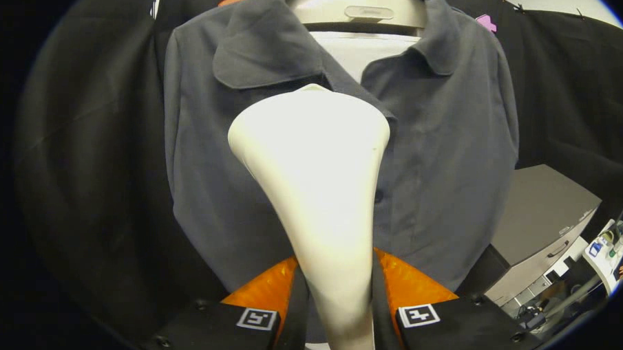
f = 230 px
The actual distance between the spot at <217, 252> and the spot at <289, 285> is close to 7.5 inches.
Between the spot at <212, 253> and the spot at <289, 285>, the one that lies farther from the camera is the spot at <212, 253>.
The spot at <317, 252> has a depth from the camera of 4.4 inches.
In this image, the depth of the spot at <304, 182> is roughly 4.4 inches.
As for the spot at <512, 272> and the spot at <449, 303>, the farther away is the spot at <512, 272>.
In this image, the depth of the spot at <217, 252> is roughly 10.0 inches.
